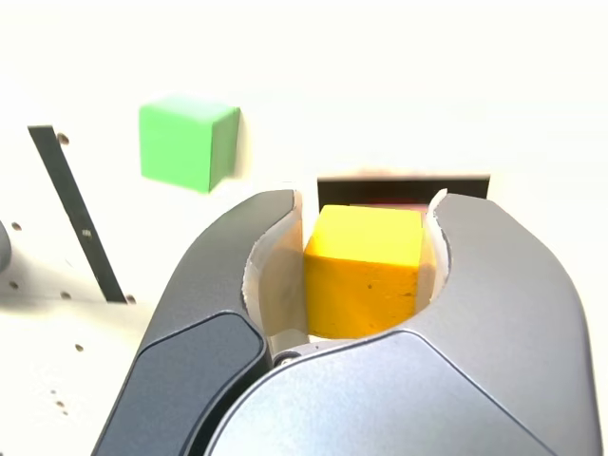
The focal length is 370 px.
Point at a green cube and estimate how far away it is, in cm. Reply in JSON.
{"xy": [188, 135], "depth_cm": 18.2}
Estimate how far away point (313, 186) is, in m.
0.228
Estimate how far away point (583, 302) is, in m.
0.232
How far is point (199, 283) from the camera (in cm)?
8.2
